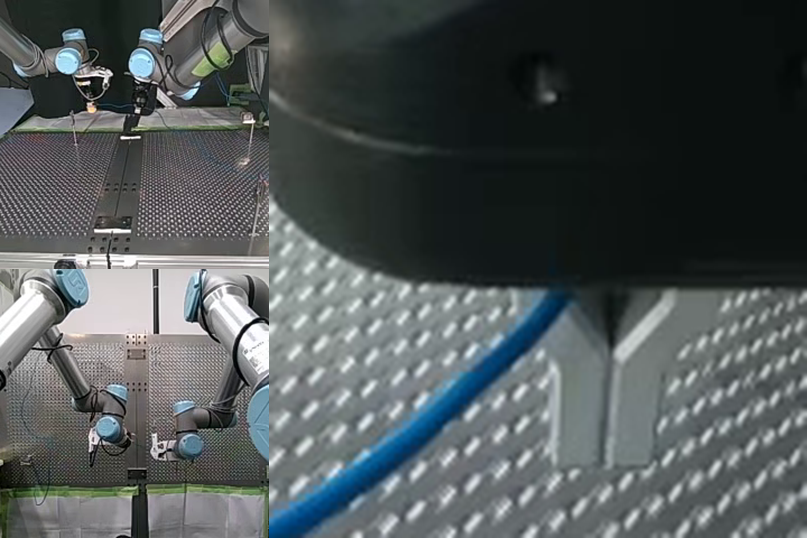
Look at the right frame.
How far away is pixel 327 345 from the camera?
0.463 m

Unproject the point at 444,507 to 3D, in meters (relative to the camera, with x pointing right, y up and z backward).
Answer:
(-0.031, -0.080, -0.408)

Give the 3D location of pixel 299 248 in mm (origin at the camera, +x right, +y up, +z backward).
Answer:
(-100, 8, -513)

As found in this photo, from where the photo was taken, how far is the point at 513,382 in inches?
19.00

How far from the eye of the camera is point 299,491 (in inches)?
15.39

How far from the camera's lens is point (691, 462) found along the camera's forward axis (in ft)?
1.560

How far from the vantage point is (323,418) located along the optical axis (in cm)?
42.5

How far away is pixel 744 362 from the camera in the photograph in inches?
21.92

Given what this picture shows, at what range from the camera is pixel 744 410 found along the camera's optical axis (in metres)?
0.521

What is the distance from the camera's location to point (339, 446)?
1.362 feet

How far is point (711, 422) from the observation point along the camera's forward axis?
1.660ft

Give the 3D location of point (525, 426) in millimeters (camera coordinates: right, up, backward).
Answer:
(-5, -60, -461)
